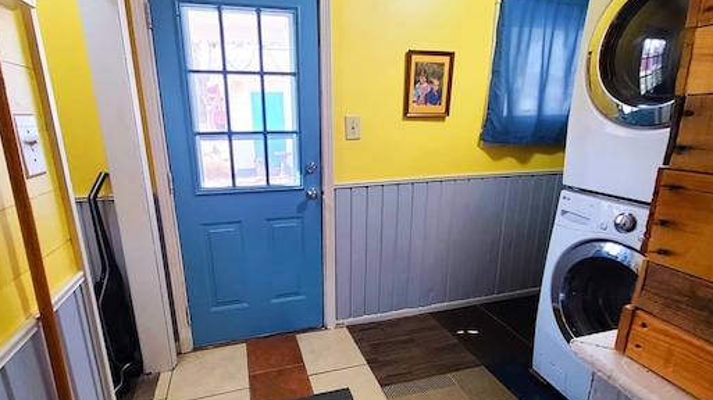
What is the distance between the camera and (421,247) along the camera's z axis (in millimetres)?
2294

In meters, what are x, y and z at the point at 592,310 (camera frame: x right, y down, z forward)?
(1.00, 0.47, 1.56)

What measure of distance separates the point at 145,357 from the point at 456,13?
97.1 inches

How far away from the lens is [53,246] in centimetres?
88

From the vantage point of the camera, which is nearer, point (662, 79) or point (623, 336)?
point (623, 336)

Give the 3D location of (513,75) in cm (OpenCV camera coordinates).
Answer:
(91, -72, 217)

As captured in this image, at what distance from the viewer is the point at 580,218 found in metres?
1.46

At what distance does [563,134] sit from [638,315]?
2114 mm

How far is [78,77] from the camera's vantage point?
1558mm

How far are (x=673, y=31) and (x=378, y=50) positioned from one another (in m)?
1.17

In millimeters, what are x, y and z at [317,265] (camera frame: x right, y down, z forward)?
(-236, 393, 2098)

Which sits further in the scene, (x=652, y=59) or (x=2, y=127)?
(x=652, y=59)

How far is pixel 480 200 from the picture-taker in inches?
92.8

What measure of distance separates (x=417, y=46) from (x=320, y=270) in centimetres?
137

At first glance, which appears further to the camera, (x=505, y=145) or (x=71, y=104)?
(x=505, y=145)

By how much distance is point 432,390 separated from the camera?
5.65ft

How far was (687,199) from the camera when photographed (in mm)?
513

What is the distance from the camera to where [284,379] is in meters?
1.76

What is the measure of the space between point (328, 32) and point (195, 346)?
1.85 metres

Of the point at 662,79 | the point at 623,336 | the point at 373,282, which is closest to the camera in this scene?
the point at 623,336

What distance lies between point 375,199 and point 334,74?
73 centimetres

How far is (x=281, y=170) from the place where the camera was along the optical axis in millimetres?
1919

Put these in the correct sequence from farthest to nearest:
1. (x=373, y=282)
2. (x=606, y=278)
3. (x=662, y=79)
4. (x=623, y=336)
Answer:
1. (x=373, y=282)
2. (x=606, y=278)
3. (x=662, y=79)
4. (x=623, y=336)
